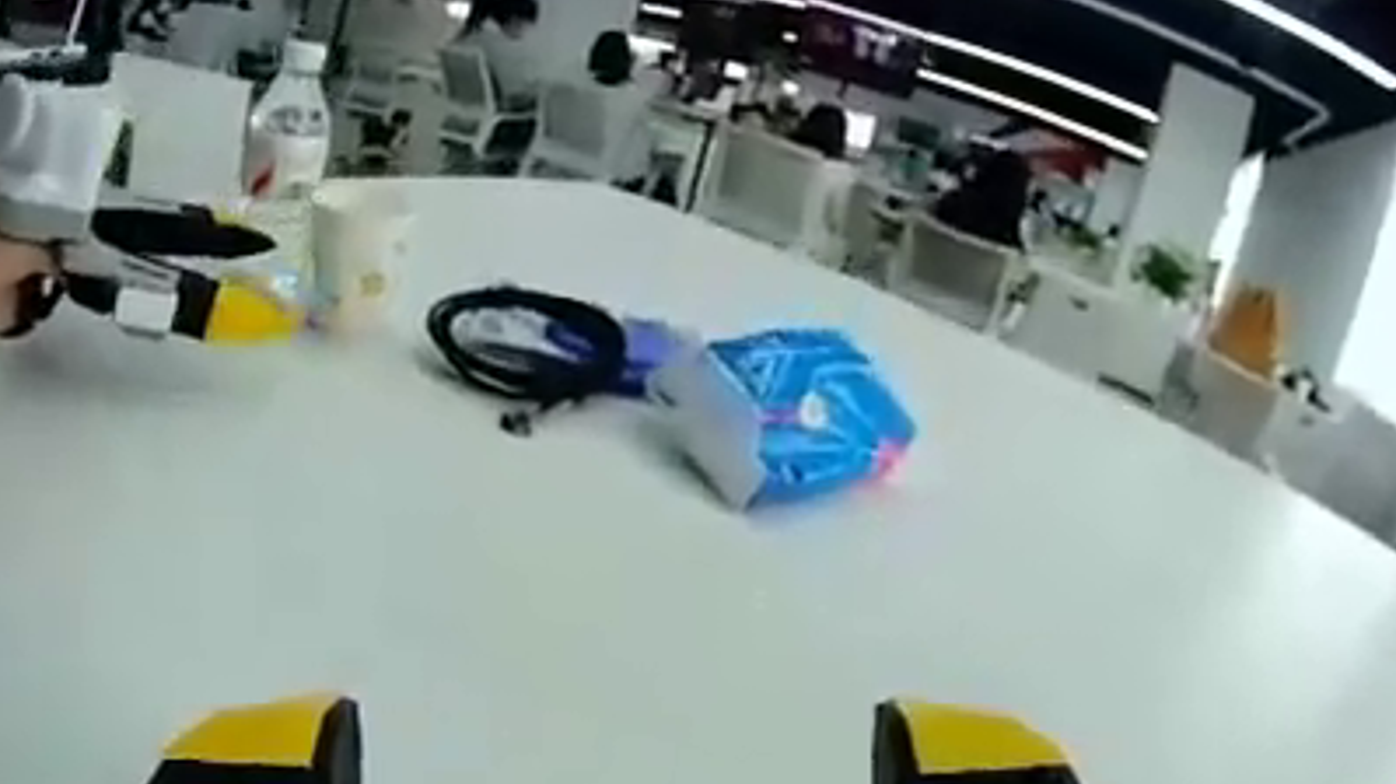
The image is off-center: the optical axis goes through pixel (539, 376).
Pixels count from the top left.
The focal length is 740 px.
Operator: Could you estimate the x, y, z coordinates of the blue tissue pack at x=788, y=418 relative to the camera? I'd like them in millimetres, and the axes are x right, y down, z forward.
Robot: (103, 23, 397)
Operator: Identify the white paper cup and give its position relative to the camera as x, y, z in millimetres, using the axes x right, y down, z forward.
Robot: (-148, -93, 436)
